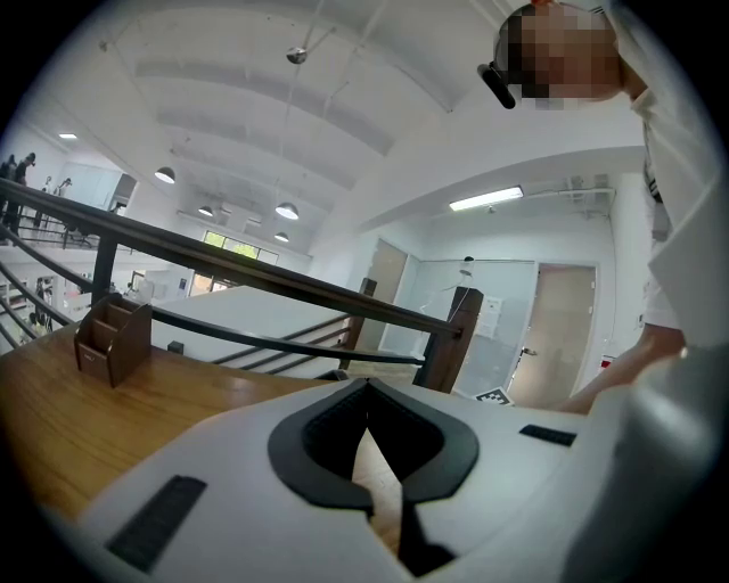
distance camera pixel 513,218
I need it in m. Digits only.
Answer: 2.413
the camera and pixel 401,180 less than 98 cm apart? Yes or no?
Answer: no
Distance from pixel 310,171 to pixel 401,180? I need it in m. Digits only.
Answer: 2.707
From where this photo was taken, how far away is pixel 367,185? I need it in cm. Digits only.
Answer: 305.1
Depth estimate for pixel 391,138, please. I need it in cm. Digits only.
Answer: 246.4
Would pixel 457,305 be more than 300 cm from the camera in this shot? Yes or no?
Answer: no
